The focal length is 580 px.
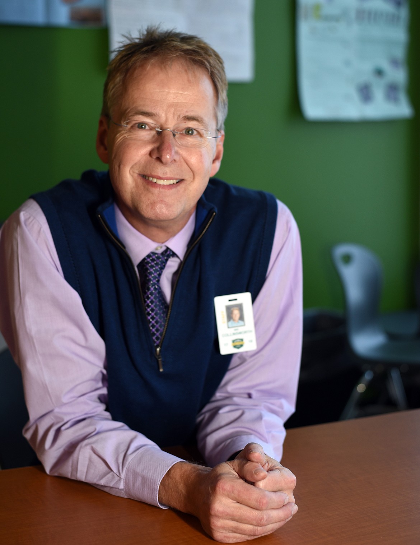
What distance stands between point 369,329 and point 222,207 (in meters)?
1.80

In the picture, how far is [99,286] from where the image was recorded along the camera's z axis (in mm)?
1314

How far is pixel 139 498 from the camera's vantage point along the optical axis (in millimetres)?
1021

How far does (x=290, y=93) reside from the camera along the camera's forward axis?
127 inches

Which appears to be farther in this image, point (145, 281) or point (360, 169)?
point (360, 169)

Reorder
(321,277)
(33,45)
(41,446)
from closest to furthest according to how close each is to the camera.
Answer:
(41,446), (33,45), (321,277)

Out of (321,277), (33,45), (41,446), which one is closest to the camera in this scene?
(41,446)

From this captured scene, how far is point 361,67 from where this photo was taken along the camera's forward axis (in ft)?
11.1

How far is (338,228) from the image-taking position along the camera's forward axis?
136 inches

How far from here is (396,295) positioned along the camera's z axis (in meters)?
3.69

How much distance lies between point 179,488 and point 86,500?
0.17 meters

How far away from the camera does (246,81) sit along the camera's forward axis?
3.09 meters

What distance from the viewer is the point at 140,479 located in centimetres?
103

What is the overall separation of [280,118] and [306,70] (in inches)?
12.0

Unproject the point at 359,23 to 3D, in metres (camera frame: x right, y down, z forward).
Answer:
(0.86, -1.44, 3.34)

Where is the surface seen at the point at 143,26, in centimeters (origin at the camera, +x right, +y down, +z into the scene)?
(-32, -118, 277)

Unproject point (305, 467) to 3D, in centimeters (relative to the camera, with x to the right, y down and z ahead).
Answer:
(19, 39, 114)

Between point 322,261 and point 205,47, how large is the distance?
2.18 metres

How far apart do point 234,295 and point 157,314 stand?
19 centimetres

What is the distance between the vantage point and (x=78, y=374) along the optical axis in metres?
1.23

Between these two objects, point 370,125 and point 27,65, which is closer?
point 27,65

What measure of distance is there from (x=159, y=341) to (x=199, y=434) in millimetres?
232
